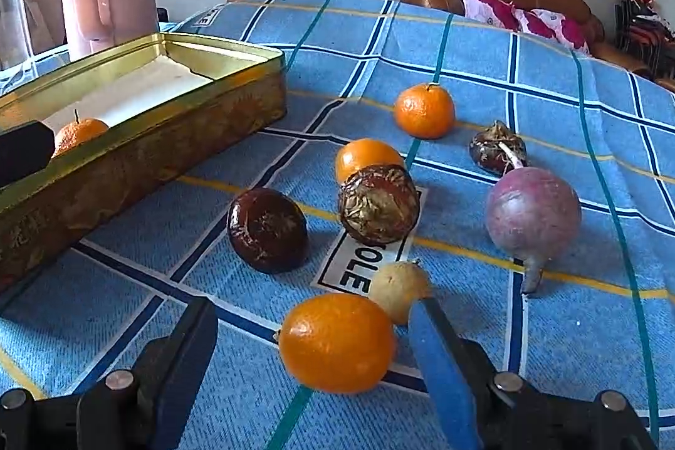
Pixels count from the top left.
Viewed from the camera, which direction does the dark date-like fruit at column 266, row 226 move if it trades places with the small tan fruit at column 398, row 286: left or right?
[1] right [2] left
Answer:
1
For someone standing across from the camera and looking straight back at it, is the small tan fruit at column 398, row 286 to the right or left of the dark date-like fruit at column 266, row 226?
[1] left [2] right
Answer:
1
